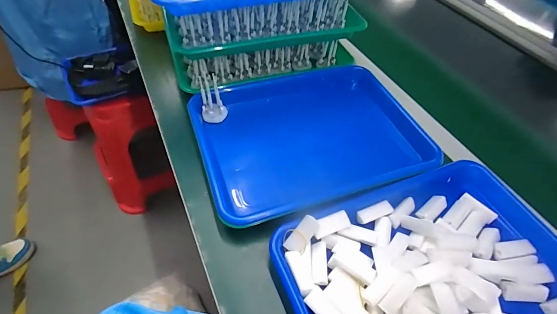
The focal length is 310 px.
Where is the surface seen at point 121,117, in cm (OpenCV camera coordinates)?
(-48.5, -12.3, 94.4)

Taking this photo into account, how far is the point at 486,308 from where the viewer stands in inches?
12.65

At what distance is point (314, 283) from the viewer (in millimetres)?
334

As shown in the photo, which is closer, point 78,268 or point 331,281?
point 331,281

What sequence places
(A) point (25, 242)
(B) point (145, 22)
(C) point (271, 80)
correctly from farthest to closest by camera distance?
1. (A) point (25, 242)
2. (B) point (145, 22)
3. (C) point (271, 80)

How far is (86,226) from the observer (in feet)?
3.484

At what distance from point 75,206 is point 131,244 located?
23.8 cm

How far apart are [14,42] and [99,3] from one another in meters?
0.313

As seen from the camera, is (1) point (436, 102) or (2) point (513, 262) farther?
(1) point (436, 102)

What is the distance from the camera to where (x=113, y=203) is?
1112 millimetres

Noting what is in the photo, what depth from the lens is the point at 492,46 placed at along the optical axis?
169.3 centimetres

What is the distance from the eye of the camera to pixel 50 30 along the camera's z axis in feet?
3.368

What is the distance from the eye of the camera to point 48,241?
104.9 cm

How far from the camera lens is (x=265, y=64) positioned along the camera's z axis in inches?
22.43

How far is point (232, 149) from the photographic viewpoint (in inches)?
18.82

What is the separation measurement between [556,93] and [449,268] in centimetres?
165.4

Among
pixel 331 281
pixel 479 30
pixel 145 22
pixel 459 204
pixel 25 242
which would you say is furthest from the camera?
pixel 479 30

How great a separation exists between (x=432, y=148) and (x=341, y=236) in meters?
0.206

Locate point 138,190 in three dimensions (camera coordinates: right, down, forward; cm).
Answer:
(-51.6, 12.5, 112.9)

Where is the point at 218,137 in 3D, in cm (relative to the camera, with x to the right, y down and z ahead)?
(-9.4, -3.0, 48.1)

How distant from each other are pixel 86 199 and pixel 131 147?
282 millimetres

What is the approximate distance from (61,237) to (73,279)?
149 millimetres

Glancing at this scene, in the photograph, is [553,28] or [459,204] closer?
[459,204]
